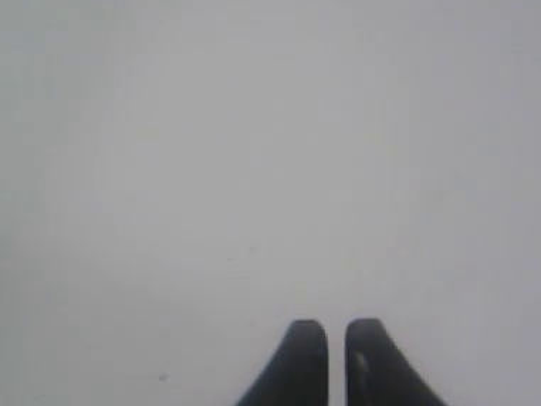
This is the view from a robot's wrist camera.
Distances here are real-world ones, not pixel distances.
How far is pixel (385, 121) to pixel (20, 260)? Answer in a sentence. Going straight from pixel (385, 121) to pixel (20, 260) covers 35 centimetres.
I want to know how far pixel (20, 260) is from the camera. Answer in a sentence. In this image, the depth of pixel (20, 260) is roughly 64 centimetres.
Need depth of pixel (395, 125) from the camera. Answer in a sentence. Pixel (395, 125) is at a depth of 65 centimetres.
Estimate depth: pixel (385, 121). Answer in a sentence. The estimated depth of pixel (385, 121) from the camera is 65 centimetres.
Find the distance between pixel (395, 125) and pixel (10, 220). Answer in a sentence. In the real scene, pixel (395, 125) and pixel (10, 220) are separated by 36 centimetres, point to point.
Any idea how far pixel (379, 88) is from pixel (48, 213)? Answer in a sentence. In the real scene, pixel (379, 88) and pixel (48, 213) are separated by 33 centimetres, point to point.
Find the distance between pixel (247, 274) and the camera. Answer in a sentence. Measured from the camera, pixel (247, 274) is 62 centimetres away.
Would you say pixel (48, 213) lies more than 150 centimetres from where the camera is? Write 1 for yes and 0 for no. 0
